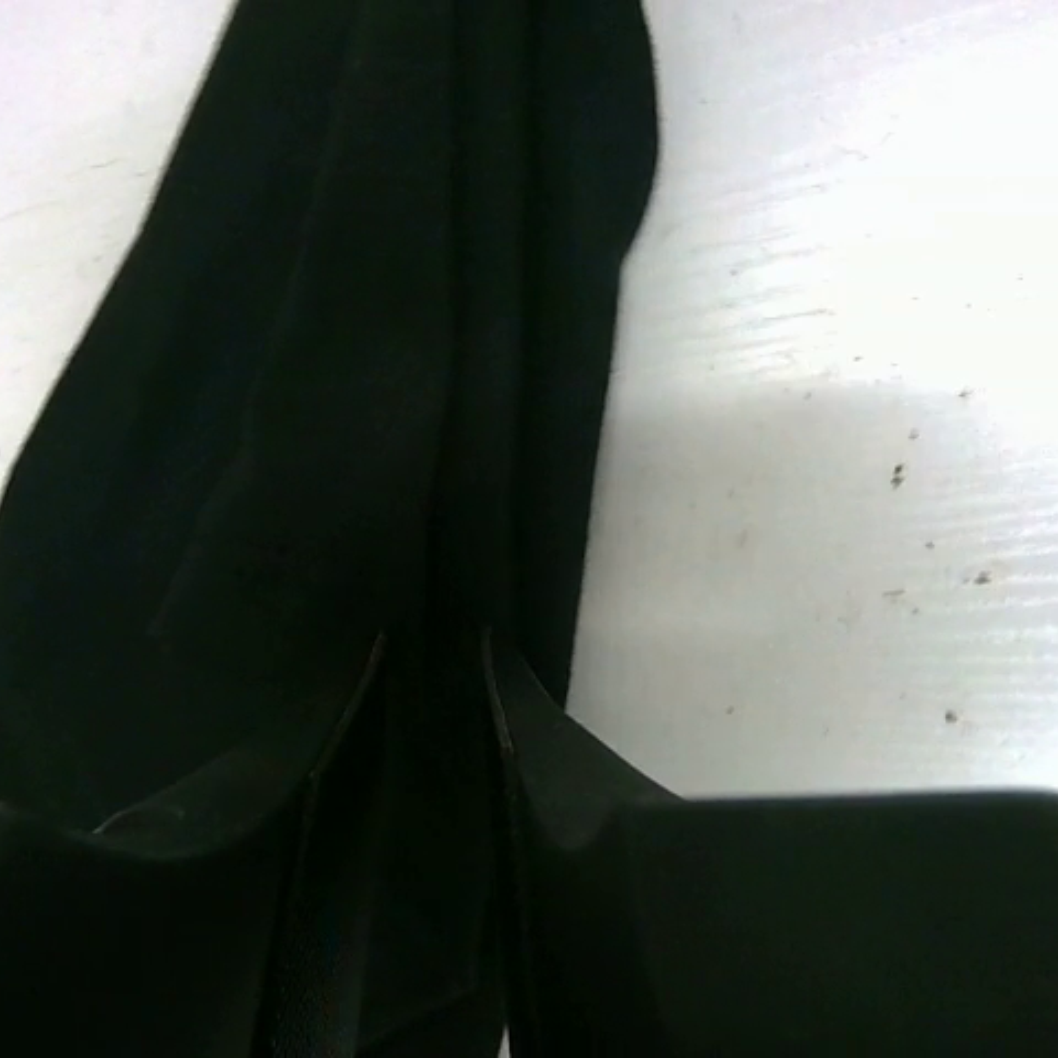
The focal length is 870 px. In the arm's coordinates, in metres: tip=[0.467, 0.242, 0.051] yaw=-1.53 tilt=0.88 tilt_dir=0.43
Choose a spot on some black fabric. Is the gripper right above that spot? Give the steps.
Black fabric: pixel (314, 439)
Going straight down, the gripper lands at: (458, 638)
Error right in the picture ≈ -0.027 m
Error up in the picture ≈ 0.036 m
Picture right, in the arm's axes = (cos(yaw), sin(yaw)) = (cos(-1.53), sin(-1.53)) = (0.041, -0.999)
Picture up, in the arm's axes = (-sin(yaw), cos(yaw)) = (0.999, 0.041)
Move = error right × picture right + error up × picture up = -0.027 × (0.041, -0.999) + 0.036 × (0.999, 0.041) = (0.035, 0.028) m
Goal = tip + move = (0.467, 0.242) + (0.035, 0.028) = (0.502, 0.270) m
Length of the move = √(0.035² + 0.028²) = 0.045 m
Lined up (within 0.02 m)? 0.045 ≥ 0.02, so no
